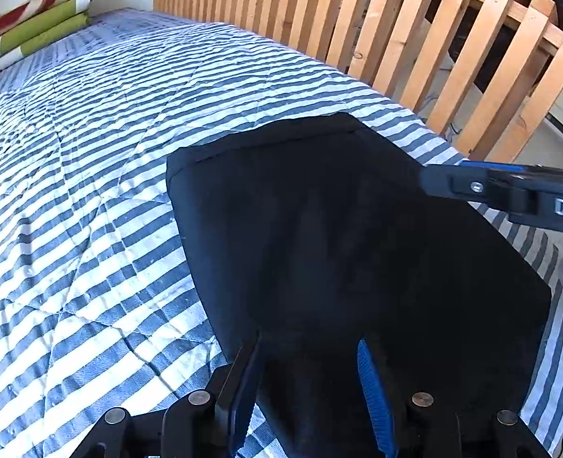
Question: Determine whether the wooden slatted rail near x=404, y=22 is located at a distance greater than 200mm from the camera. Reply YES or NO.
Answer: YES.

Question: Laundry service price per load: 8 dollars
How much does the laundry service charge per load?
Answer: The laundry service charges 8 dollars per load.

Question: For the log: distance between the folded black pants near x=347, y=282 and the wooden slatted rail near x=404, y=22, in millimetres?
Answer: Approximately 399mm.

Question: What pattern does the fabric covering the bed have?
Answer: It has blue and white stripes.

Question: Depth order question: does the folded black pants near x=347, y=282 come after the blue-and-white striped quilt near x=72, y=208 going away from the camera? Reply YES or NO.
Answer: NO.

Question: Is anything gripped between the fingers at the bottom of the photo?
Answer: No, the fingers are open and nothing is visibly gripped between them.

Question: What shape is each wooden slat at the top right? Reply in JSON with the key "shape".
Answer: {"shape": "long, narrow and straight"}

